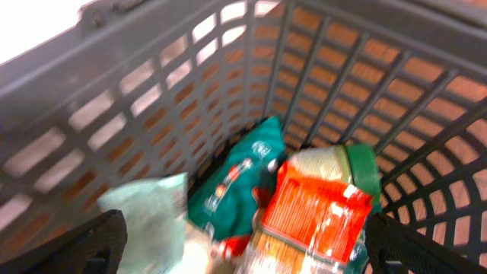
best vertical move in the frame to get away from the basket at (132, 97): down
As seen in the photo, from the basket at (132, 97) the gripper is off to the right.
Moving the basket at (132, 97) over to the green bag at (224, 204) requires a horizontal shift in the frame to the right.
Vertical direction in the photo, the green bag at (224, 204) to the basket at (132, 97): up.
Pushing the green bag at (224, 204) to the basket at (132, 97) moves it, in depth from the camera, closer
